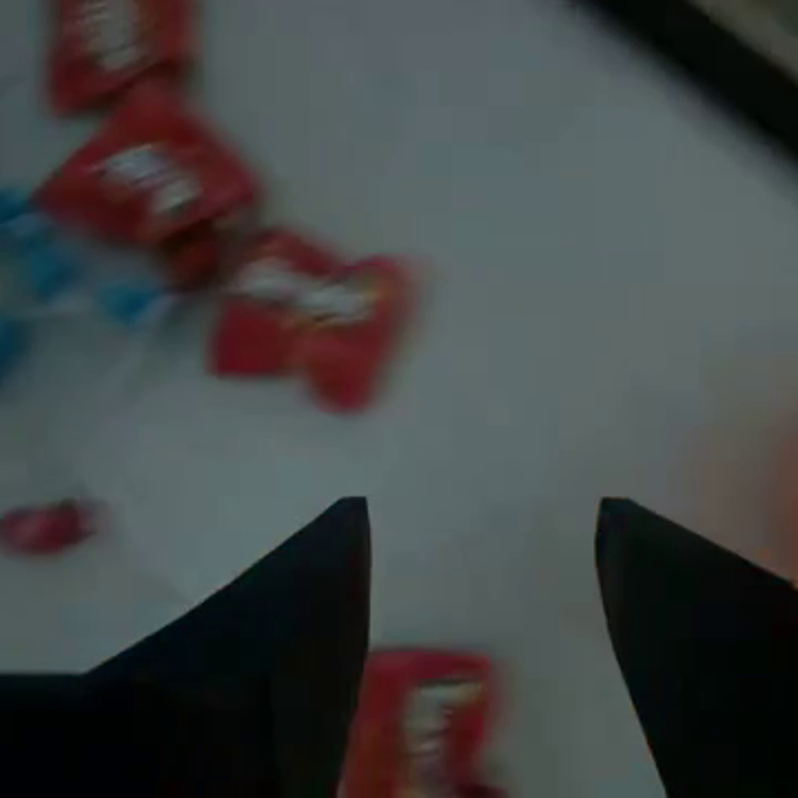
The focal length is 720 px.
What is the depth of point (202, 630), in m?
0.065
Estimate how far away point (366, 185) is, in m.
0.306
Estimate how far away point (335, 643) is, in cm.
8.0
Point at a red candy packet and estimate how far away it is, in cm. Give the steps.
Position in the image: (154, 180)
Endpoints: (109, 238), (210, 129)
Span in pixels = √((210 - 109)² + (238 - 129)²) = 149 px
Physical span ≈ 6.4 cm
Distance = focal length × physical span / span in pixels = 720 × 6.4 / 149 = 30.9 cm
